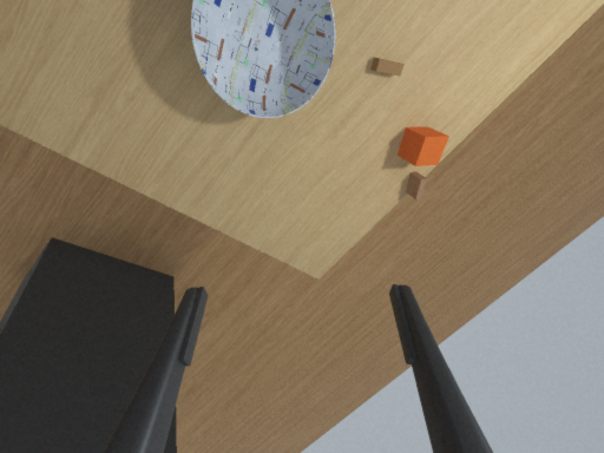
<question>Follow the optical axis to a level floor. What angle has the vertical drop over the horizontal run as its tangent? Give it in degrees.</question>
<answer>48</answer>
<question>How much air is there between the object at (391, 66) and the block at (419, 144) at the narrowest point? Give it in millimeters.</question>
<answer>112</answer>
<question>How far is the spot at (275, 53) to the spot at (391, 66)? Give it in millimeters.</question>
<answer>198</answer>
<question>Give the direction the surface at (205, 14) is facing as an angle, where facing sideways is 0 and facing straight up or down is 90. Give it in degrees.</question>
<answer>43</answer>
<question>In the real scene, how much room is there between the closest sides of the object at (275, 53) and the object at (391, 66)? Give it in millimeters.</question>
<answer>116</answer>
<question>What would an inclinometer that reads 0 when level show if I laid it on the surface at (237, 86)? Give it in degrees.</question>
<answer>43</answer>
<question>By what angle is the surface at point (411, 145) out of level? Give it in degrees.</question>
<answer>90</answer>
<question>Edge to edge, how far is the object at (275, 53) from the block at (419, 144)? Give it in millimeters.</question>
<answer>247</answer>
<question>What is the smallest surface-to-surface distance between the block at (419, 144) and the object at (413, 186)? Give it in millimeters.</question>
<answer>43</answer>
